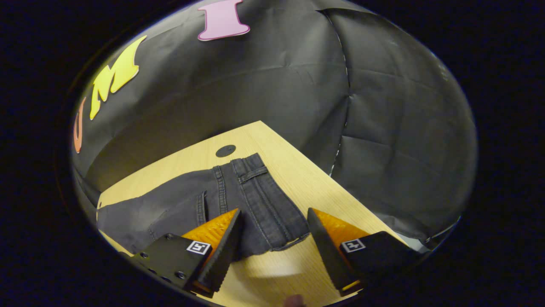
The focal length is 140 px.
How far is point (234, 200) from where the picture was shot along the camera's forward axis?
0.170 m

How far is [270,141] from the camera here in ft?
0.971

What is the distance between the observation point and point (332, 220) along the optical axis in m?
0.106

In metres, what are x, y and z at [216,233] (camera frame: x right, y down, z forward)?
(-0.048, 0.072, 0.091)

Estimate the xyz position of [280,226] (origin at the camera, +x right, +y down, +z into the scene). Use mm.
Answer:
(8, 83, 128)

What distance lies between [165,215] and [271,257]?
17.7cm

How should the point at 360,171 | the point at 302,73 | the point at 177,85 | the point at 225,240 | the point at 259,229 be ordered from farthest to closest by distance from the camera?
the point at 360,171
the point at 302,73
the point at 177,85
the point at 259,229
the point at 225,240

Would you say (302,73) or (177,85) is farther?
(302,73)

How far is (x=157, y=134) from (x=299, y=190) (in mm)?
451

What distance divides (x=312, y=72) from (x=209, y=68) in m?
0.334

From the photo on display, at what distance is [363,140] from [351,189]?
34.3 centimetres

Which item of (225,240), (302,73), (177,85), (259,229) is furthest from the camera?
(302,73)

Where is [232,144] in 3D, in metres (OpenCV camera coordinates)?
(-0.100, -0.035, 0.324)

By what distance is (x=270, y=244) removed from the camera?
11.2 centimetres

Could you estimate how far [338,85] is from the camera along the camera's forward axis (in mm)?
413

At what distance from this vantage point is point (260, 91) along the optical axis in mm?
393

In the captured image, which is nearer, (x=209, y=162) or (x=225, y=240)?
(x=225, y=240)

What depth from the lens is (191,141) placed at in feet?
1.295

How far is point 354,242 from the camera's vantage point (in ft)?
0.202

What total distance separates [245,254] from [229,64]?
1.562ft

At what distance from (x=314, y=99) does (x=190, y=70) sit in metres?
0.420

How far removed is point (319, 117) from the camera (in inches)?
18.69
